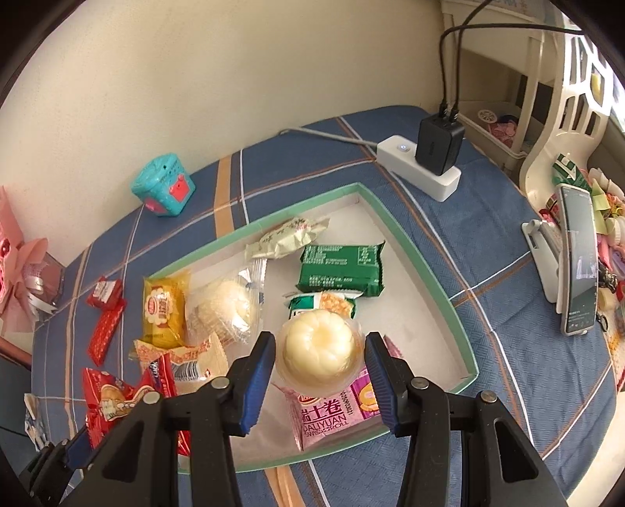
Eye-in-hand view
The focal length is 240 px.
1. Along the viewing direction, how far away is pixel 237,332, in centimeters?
19.3 cm
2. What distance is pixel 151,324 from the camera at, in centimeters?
19.3 cm
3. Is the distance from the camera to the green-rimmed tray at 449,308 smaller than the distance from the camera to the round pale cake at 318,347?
no
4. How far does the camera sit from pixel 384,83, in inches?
13.9 in
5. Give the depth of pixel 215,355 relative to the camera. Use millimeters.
178 mm
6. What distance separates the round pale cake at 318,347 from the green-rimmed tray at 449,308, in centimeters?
14.0 cm
